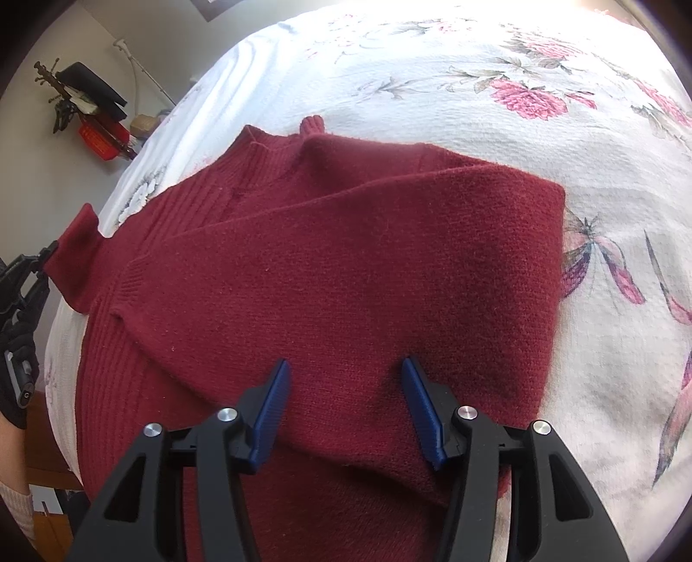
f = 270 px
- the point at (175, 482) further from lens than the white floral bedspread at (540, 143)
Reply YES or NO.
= NO
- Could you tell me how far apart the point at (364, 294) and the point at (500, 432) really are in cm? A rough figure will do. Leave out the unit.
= 9
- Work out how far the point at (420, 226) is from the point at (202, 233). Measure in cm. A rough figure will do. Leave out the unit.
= 18
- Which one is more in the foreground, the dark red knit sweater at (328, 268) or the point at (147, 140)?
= dark red knit sweater at (328, 268)
